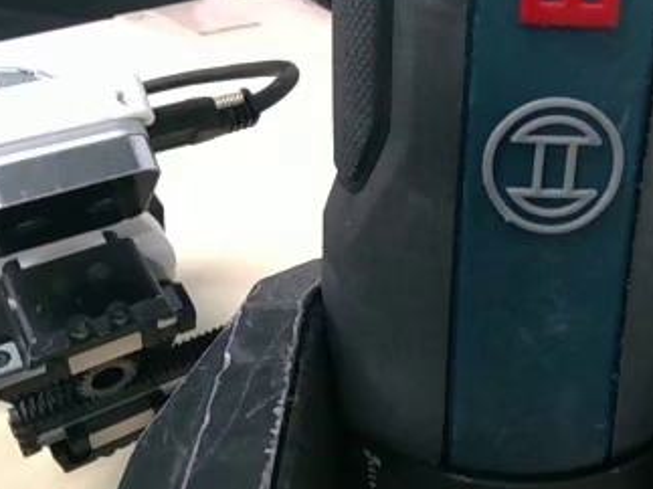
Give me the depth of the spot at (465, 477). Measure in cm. 7.4 centimeters
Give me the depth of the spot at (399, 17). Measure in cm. 6.4 centimeters
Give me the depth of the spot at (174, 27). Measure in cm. 71.9 centimeters
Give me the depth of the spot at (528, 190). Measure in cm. 6.4 centimeters
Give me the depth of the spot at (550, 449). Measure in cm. 7.1 centimeters
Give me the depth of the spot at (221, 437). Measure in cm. 6.5 centimeters
